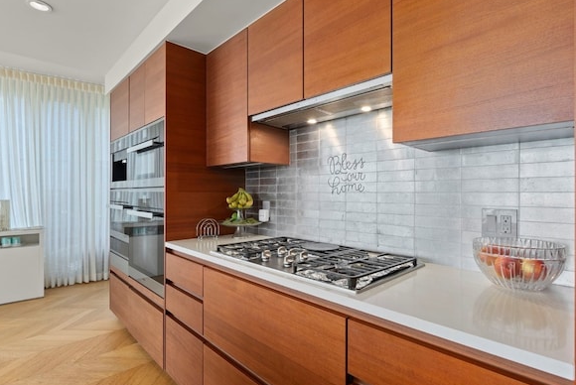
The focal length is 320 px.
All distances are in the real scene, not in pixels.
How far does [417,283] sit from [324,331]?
0.37m

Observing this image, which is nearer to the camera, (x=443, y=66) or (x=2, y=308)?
(x=443, y=66)

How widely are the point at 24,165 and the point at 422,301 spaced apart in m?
4.47

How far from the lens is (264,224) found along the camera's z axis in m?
2.30

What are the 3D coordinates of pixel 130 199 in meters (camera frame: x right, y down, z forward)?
(-1.29, 0.06, 2.61)

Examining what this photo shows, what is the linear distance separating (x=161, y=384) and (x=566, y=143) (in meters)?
2.40

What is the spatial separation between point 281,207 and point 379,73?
1183mm

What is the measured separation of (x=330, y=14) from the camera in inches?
54.8

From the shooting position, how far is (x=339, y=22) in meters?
1.35

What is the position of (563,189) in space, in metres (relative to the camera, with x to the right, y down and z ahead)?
(0.93, -0.01, 1.06)

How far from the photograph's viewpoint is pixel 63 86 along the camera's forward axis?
396 cm

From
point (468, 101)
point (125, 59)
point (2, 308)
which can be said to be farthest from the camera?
point (2, 308)

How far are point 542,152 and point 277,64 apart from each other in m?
1.21

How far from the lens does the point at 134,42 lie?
2525 mm

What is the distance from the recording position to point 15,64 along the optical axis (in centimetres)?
349

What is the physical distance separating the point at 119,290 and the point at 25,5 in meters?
2.16

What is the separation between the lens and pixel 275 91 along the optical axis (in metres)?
1.66

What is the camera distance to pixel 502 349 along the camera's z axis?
647 millimetres

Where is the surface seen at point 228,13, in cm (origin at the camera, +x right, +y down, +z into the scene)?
(-32, -98, 175)

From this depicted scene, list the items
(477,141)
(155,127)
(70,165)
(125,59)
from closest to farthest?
(477,141) → (155,127) → (125,59) → (70,165)

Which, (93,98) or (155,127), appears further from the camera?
(93,98)

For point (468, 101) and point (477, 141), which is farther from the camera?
point (477, 141)

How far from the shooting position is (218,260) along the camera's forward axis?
4.95 feet
